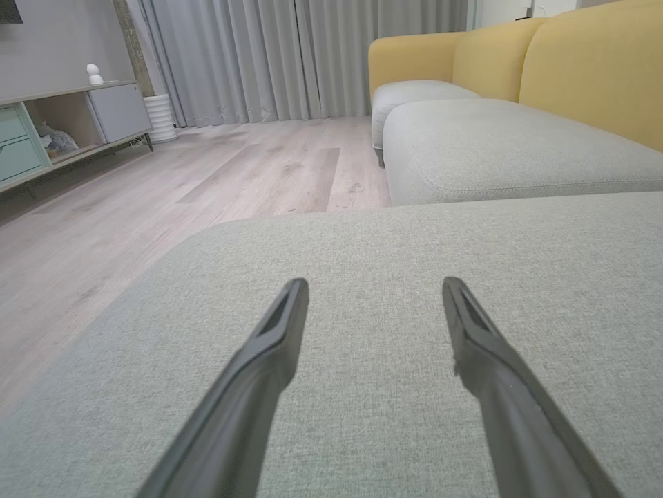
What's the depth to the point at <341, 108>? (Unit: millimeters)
3523 mm
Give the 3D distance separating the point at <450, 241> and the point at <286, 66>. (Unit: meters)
3.558 m
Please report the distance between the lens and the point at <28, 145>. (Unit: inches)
69.3 in
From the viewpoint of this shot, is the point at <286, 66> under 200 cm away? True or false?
False
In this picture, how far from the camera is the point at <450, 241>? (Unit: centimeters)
32.5 cm
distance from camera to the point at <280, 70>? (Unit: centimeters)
340.0 cm
